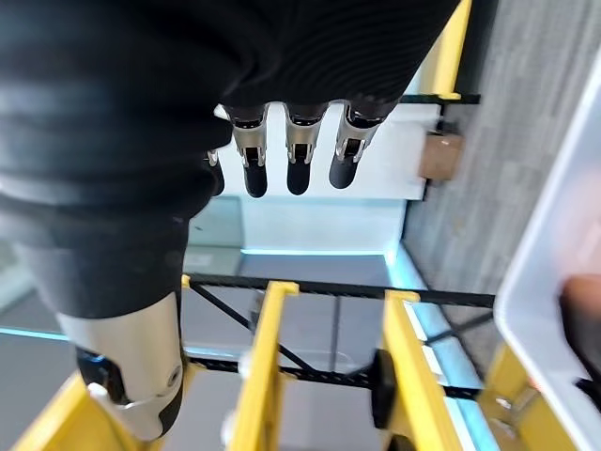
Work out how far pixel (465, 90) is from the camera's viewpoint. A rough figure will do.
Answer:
Its depth is about 46 in.
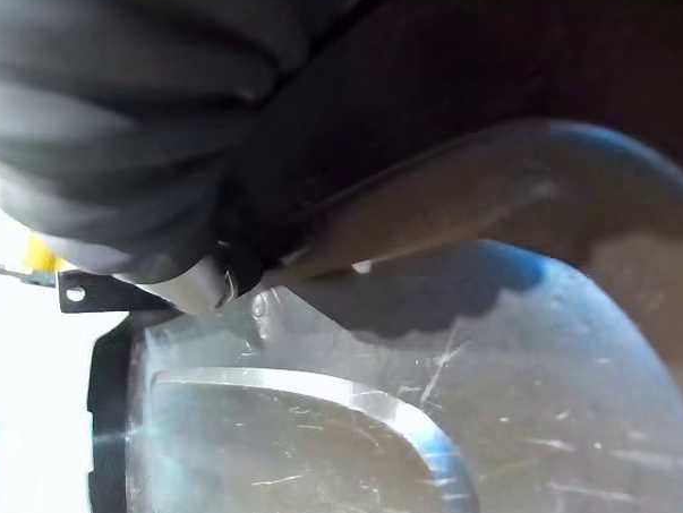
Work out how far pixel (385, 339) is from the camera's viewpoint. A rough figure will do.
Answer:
Its depth is about 5 in.
